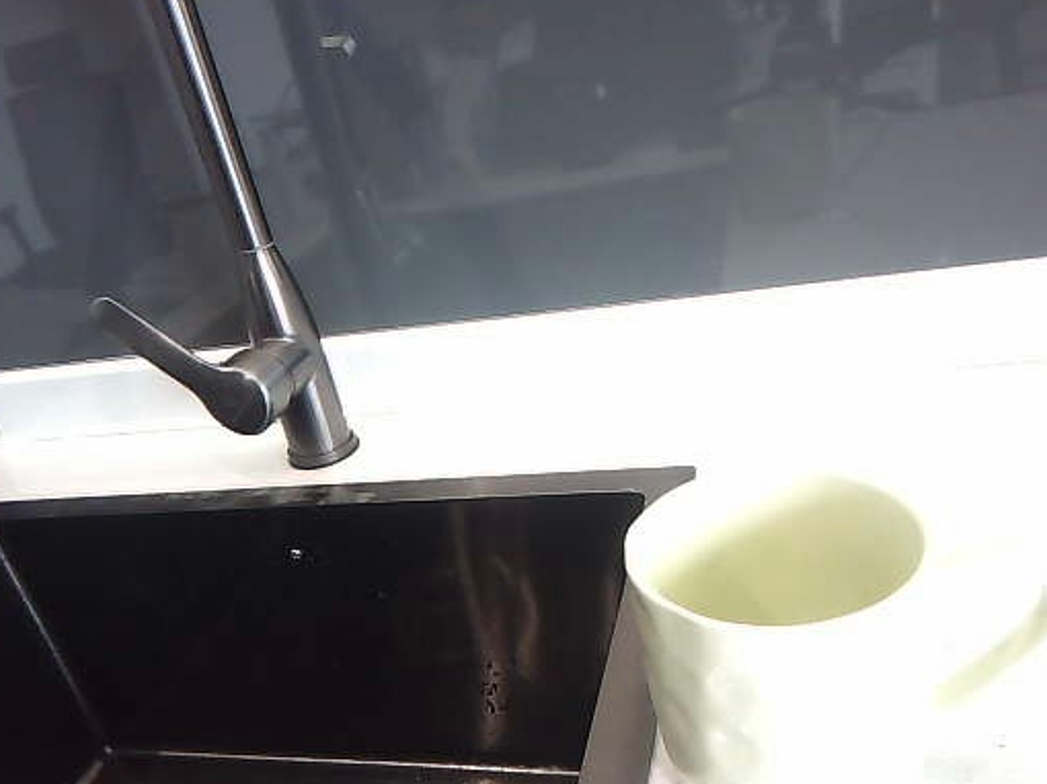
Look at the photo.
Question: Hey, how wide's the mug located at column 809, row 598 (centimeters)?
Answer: It measures about 10.8 cm.

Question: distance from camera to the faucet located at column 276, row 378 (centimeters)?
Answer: 54.5 cm from the camera.

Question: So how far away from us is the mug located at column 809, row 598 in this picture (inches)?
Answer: It's roughly 12.2 in from the lens.

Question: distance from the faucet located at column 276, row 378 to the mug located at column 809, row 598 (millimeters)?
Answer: Looks like 347 mm.

